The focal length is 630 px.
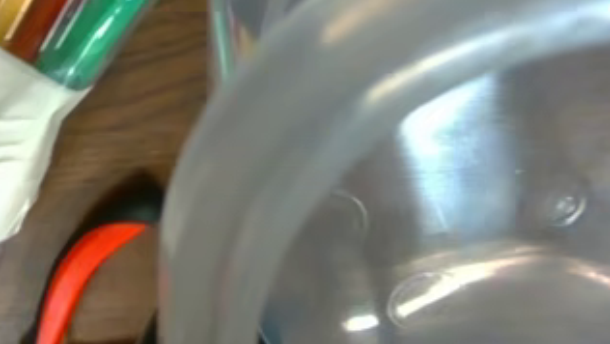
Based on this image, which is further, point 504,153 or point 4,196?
point 504,153

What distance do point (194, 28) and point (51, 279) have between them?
9.3 centimetres

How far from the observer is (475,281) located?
0.204m

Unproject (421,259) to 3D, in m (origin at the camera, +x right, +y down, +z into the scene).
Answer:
(0.034, 0.026, 0.199)

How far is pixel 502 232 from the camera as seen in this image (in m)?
0.199

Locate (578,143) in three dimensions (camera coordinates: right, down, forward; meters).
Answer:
(0.076, -0.009, 0.191)

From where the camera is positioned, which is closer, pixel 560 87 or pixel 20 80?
pixel 20 80

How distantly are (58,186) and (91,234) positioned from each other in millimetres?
18

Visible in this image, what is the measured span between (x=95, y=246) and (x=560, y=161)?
0.457 feet

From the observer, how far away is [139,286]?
201 mm

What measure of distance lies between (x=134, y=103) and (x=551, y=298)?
0.461 feet

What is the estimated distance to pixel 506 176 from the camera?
0.193 metres

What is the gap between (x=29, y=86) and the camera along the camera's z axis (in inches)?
5.57

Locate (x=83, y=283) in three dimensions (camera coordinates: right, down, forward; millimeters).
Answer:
(-71, 36, 196)

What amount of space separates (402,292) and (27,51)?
0.427 feet

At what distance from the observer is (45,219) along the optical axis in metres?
0.189

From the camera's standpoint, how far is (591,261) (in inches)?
8.15

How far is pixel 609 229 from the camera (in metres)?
0.203

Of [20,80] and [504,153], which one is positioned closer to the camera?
[20,80]

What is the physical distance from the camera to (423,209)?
194 millimetres
